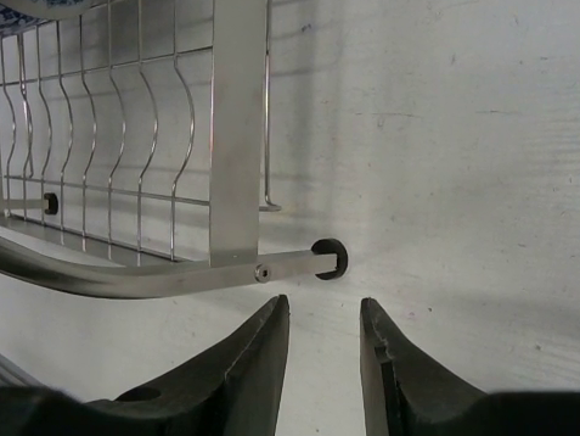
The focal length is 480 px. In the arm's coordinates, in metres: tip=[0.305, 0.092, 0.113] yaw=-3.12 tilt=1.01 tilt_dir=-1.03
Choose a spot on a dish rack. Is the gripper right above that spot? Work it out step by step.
Dish rack: at (114, 133)
Spot straight below the gripper: (457, 282)
Gap right in the picture ≈ -0.318 m
Gap up in the picture ≈ 0.105 m
Picture right, in the arm's axes = (cos(yaw), sin(yaw)) = (cos(-3.12), sin(-3.12)) = (-1.000, -0.022)
Picture up, in the arm's axes = (-sin(yaw), cos(yaw)) = (0.022, -1.000)
Move = gap right * picture right + gap up * picture up = -0.318 * (-1.000, -0.022) + 0.105 * (0.022, -1.000) = (0.320, -0.098) m
New position = tip + move = (0.305, 0.092) + (0.320, -0.098) = (0.625, -0.006) m
Length of the move = sqrt(0.320^2 + (-0.098)^2) = 0.335 m
Lined up (within 0.02 m)? 0.335 >= 0.02, so no
